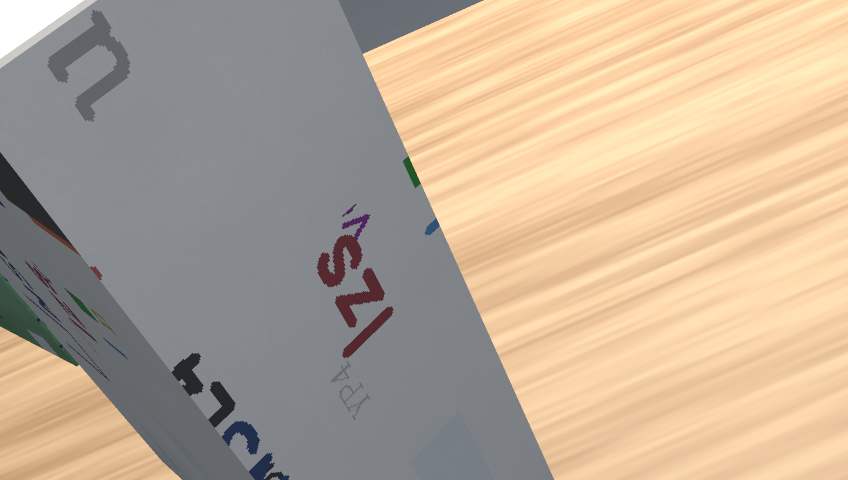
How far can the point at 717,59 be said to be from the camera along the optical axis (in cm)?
42.2

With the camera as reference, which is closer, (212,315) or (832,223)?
(212,315)

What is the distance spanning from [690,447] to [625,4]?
0.815 feet

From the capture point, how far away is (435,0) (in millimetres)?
2174

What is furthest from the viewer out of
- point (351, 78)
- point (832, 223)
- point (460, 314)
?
point (832, 223)

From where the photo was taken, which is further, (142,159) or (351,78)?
(351,78)

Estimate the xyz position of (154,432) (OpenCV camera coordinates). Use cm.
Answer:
(-7.8, 5.5, 29.5)

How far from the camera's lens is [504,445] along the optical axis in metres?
0.247

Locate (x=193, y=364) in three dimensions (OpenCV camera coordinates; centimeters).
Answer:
(-4.0, 2.2, 17.8)

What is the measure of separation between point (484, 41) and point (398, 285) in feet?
1.014

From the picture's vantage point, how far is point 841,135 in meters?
0.365

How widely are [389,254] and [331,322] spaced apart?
1.8 cm

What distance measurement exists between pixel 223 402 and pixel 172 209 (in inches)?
1.56

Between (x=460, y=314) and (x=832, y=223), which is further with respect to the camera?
(x=832, y=223)

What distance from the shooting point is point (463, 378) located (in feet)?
0.751

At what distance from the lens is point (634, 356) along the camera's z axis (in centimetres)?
32.5

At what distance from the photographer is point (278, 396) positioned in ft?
0.635

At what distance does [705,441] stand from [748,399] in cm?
1.9

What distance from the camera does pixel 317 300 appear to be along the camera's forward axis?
0.193 m

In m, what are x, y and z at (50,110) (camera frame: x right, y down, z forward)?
(-0.054, -0.019, 0.147)

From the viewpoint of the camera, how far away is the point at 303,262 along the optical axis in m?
0.188

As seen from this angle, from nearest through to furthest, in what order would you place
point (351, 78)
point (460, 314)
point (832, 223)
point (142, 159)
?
point (142, 159) < point (351, 78) < point (460, 314) < point (832, 223)

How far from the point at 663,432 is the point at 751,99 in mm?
157
